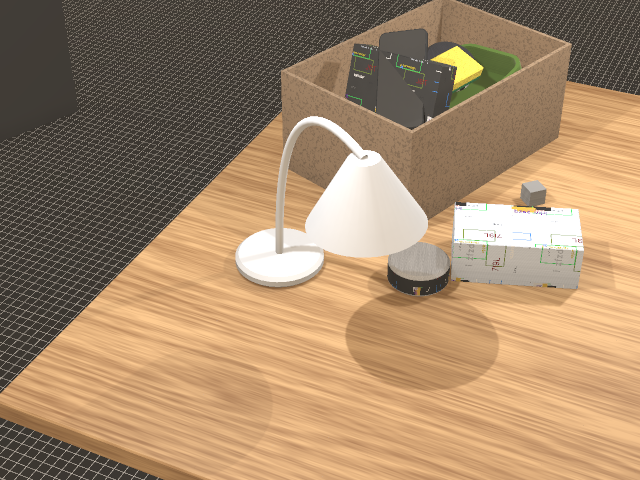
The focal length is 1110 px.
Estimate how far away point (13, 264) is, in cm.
276.5
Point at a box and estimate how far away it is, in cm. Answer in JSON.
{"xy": [516, 245], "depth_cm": 148.3}
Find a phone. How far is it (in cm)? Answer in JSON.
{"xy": [392, 83], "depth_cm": 164.0}
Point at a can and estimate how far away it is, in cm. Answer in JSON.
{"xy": [419, 270], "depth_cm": 149.1}
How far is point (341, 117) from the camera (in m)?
1.611
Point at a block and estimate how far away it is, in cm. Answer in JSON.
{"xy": [533, 193], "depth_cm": 165.8}
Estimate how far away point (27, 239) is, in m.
2.850
